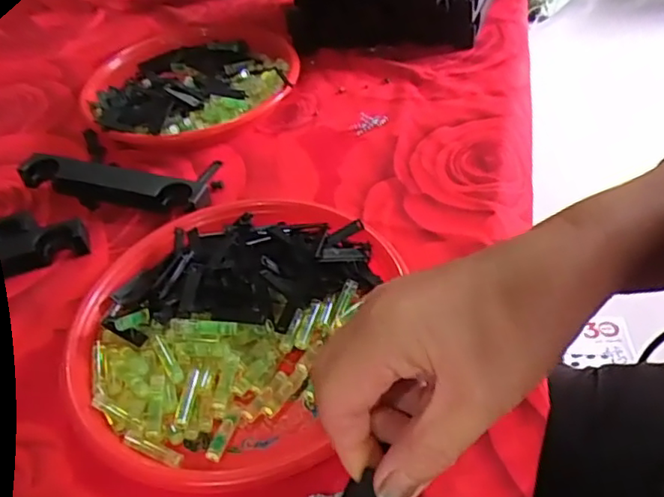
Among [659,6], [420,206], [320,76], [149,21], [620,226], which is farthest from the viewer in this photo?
[659,6]

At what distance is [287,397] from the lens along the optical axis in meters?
0.416

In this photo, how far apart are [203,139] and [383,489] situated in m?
0.456

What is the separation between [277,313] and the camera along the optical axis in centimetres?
44.0

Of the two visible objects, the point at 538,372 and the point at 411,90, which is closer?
the point at 538,372

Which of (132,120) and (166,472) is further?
(132,120)

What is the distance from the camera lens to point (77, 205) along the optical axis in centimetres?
59.4

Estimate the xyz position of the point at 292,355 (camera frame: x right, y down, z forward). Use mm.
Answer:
(-29, 79, 440)

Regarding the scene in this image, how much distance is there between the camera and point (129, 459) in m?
0.375

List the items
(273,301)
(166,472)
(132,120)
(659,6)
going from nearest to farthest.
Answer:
1. (166,472)
2. (273,301)
3. (132,120)
4. (659,6)

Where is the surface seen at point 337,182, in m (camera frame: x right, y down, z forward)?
(0.005, -0.064, 0.578)

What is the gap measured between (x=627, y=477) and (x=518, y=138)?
0.344 meters

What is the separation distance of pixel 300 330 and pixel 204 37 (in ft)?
1.506

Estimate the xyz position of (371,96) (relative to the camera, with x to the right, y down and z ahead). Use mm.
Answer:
(45, -172, 680)

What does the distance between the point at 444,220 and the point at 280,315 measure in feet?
0.591

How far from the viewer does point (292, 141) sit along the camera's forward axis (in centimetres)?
63.8

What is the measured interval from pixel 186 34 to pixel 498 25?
1.327 feet

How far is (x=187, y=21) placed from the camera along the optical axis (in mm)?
840

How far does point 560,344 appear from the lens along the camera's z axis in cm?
23.2

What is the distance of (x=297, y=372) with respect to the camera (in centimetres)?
42.4

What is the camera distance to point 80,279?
52.3cm

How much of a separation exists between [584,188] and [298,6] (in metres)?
1.791

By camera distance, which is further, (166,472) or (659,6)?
(659,6)
